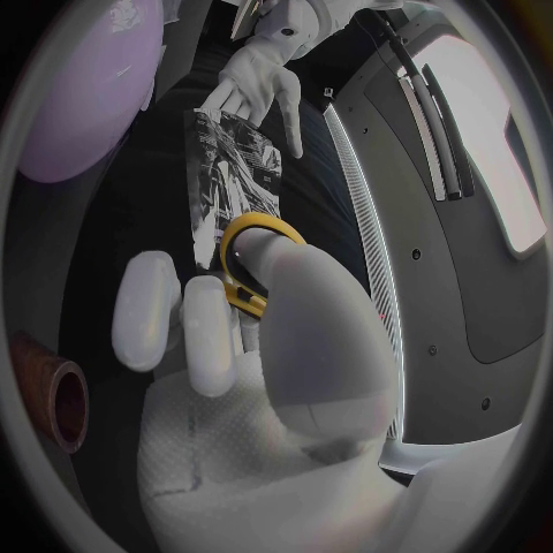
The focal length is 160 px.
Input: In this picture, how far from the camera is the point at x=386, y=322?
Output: 1.088 meters, roughly.
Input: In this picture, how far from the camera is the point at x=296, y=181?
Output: 1.050 meters, roughly.
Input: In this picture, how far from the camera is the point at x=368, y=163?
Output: 1.358 meters, roughly.
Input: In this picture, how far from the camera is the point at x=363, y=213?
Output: 1.381 meters, roughly.
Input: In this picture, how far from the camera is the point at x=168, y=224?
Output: 0.537 meters, roughly.
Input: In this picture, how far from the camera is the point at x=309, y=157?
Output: 1.255 meters, roughly.
